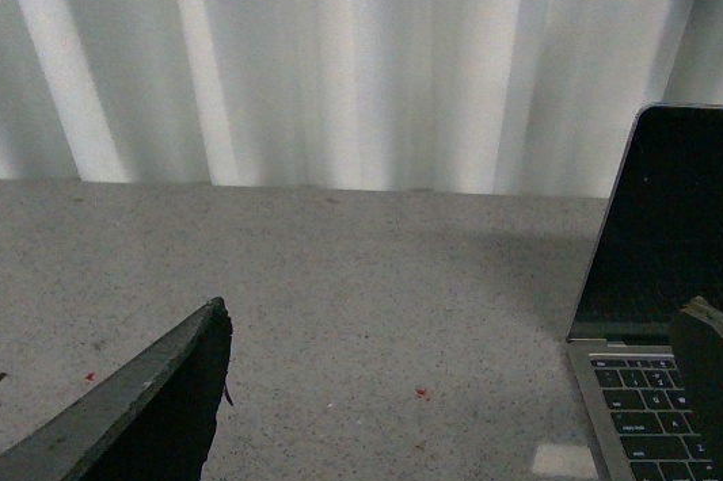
To line the gripper up with the laptop near 701,278, it needs to move 0.211 metres to the right.
Measured along the approach axis, the fingertips are short of the laptop near 701,278 by 0.235 metres.
